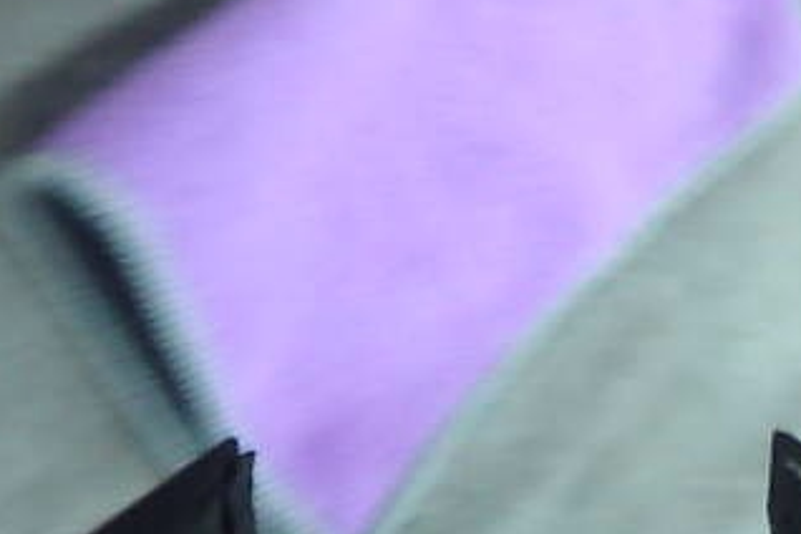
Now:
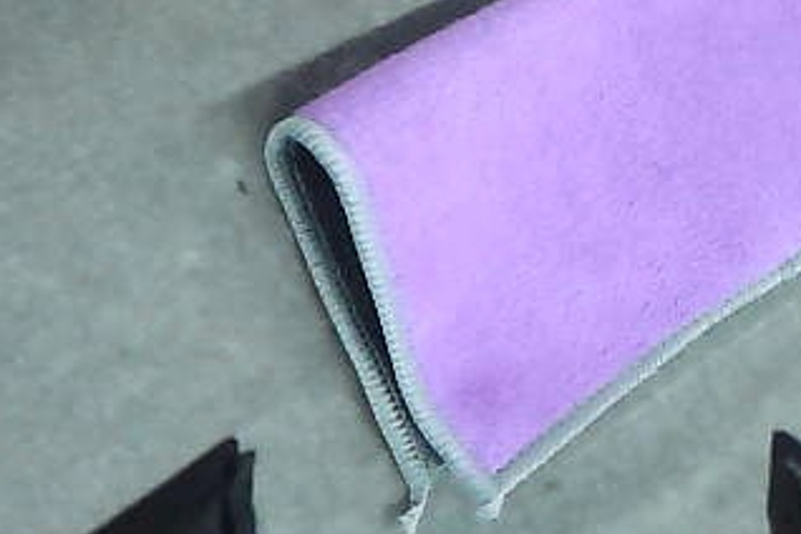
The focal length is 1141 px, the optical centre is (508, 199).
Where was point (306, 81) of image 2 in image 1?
[40, 91]
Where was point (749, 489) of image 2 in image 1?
[602, 481]
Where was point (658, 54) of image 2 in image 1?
[472, 12]
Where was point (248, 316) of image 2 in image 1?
[3, 414]
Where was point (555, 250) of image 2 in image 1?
[383, 263]
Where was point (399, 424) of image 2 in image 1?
hidden
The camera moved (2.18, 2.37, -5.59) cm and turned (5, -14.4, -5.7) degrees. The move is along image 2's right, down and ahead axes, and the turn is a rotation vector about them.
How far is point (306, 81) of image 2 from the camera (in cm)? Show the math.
In image 1: (40, 91)
Lens distortion: small
Corrected for the turn = (40, 91) rotated by (-5, 14.4, 5.7) degrees = (358, 166)
Parallax in y = 166 - 81 = 85 px
Pixels from centre = 166 - 199 = -33 px
Depth = (focal length * move down - pixels from centre * move ahead) / parallax = (1141 * 2.37 - (-33) * (-5.59)) / 85 = (2704.17 - 184.47) / 85 = 2519.7 / 85 = 29.6 cm
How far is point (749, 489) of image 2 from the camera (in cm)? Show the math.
In image 1: (602, 481)
Lens distortion: small
Corrected for the turn = (602, 481) rotated by (-5, 14.4, 5.7) degrees = (873, 631)
Parallax in y = 631 - 489 = 142 px
Pixels from centre = 631 - 199 = 432 px
Depth = (focal length * move down - pixels from centre * move ahead) / parallax = (1141 * 2.37 - 432 * (-5.59)) / 142 = (2704.17 - (-2414.88)) / 142 = 5119.05 / 142 = 36.0 cm
